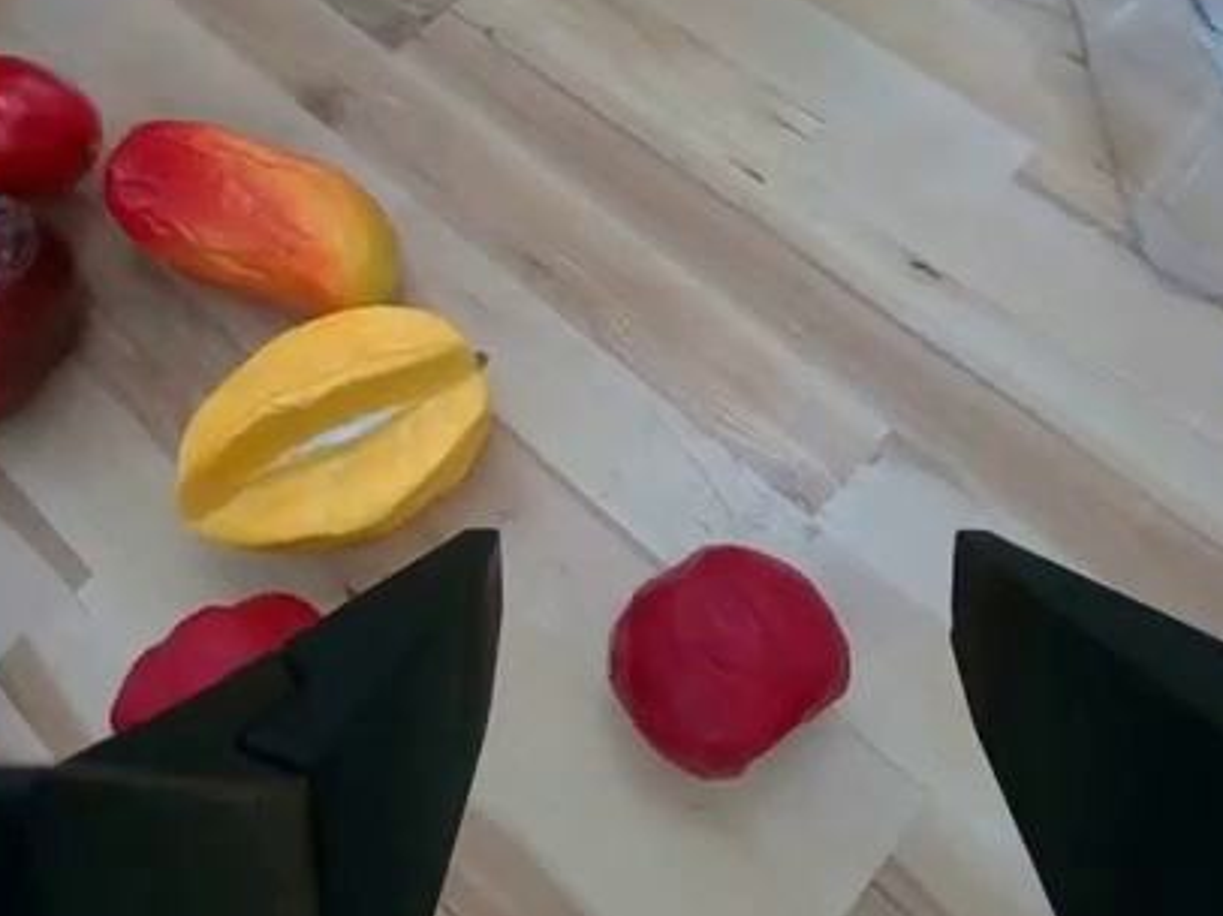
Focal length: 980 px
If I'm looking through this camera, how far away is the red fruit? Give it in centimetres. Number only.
25.4
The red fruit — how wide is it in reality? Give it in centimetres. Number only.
6.1
